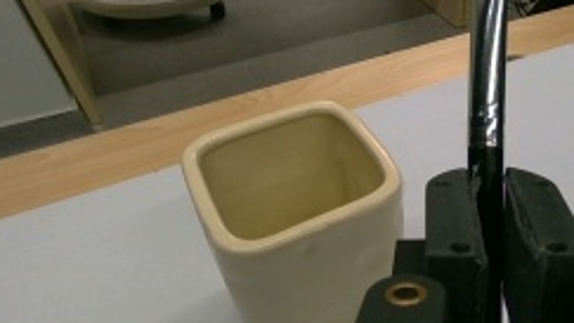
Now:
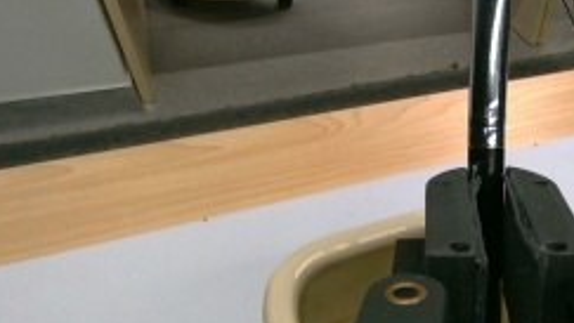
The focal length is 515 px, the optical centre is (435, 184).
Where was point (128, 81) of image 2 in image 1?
[74, 105]
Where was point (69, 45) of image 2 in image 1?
[11, 77]
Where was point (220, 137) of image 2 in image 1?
[161, 120]
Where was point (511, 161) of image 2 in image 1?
[383, 109]
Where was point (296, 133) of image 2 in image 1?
[221, 110]
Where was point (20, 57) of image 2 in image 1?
out of view
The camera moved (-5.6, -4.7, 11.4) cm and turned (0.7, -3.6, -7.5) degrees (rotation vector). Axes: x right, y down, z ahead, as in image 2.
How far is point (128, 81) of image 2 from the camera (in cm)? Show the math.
Same point in image 1: (74, 105)
Lens distortion: small
Corrected for the turn = (74, 105) rotated by (-0.7, 3.6, 7.5) degrees = (133, 72)
Disparity in y = 72 − 81 = -9 px, too small to triangulate
Depth by eye ≈ 121.7 cm
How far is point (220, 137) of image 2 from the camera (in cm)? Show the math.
Same point in image 1: (161, 120)
Lens distortion: small
Corrected for the turn = (161, 120) rotated by (-0.7, 3.6, 7.5) degrees = (211, 96)
Disparity in y = 96 − 137 = -41 px
Pixels from centre = 96 − 184 = -88 px
Depth = (focal length × move down − pixels from centre × move ahead) / disparity = (515 × (-4.7) − (-88) × 11.4) / (-41) = (-2420.5 − (-1003.2)) / (-41) = -1417.3 / (-41) = 34.6 cm
